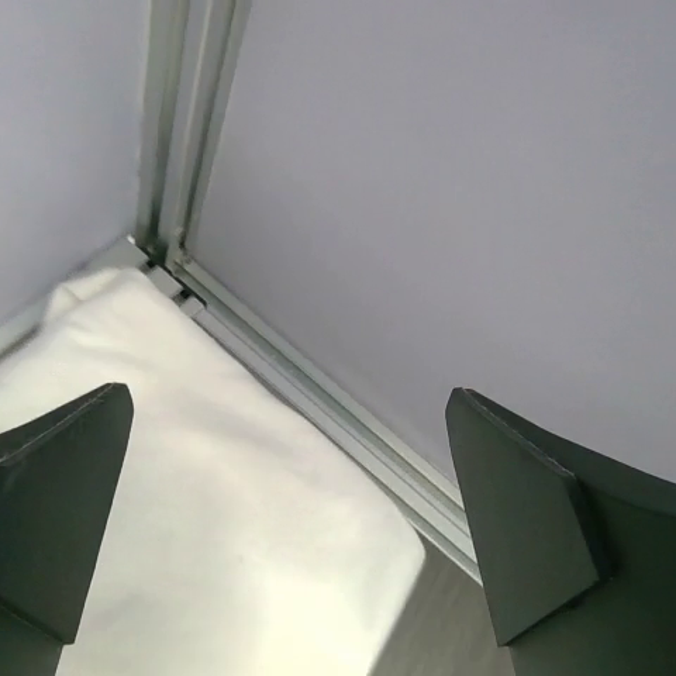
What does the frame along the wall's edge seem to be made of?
Metal
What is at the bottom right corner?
It is a dark gripper finger.
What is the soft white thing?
It looks like a piece of white cloth.
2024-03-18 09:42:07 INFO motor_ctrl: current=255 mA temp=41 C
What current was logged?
The logged current was 255 mA.
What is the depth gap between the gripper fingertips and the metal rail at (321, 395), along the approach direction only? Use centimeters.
11 cm
